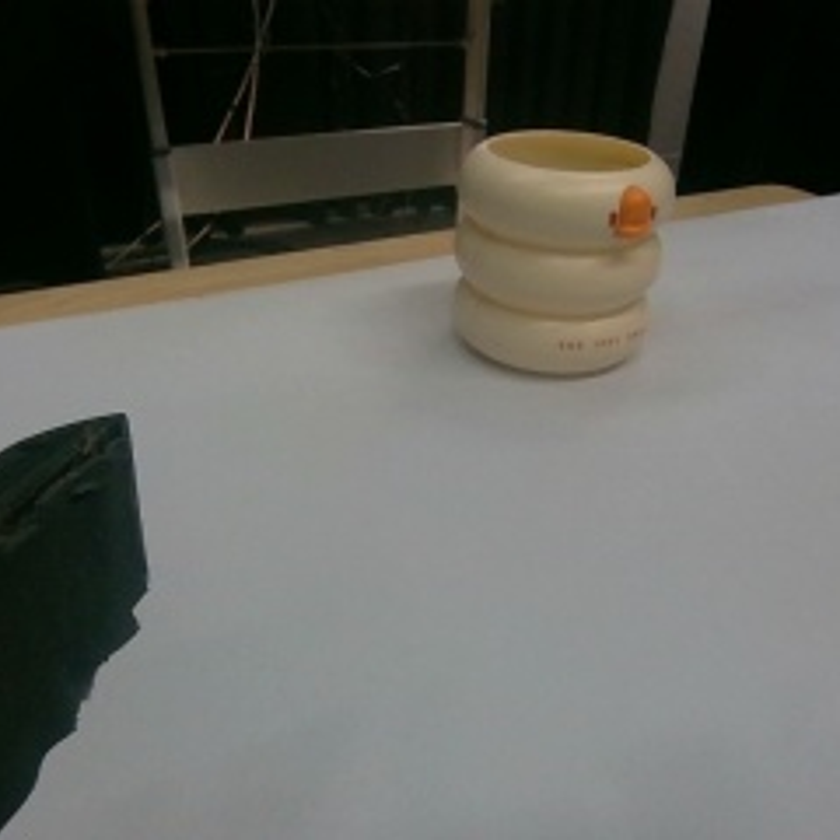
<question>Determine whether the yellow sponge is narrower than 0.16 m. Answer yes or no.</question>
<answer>I can't answer that: there isn't a yellow sponge in the photo.</answer>
<question>Find the cup. Give the pixel, then the depth in m.</question>
<answer>561,253, 0.34 m</answer>
